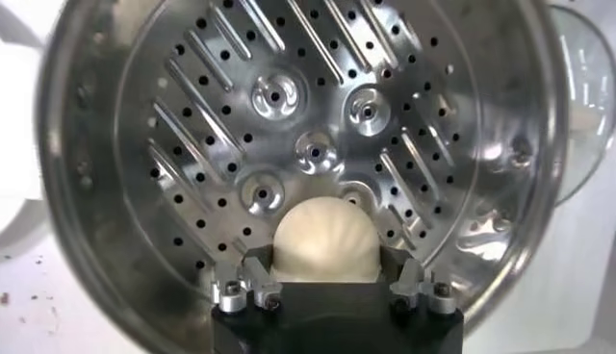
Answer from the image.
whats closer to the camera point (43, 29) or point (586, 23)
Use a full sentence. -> Measured from the camera, the closer of point (43, 29) and point (586, 23) is point (43, 29).
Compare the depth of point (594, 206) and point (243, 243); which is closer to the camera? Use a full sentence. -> Of point (243, 243) and point (594, 206), the one nearer the lens is point (243, 243).
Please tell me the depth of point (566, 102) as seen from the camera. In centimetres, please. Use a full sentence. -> Measured from the camera, point (566, 102) is 19.8 centimeters away.
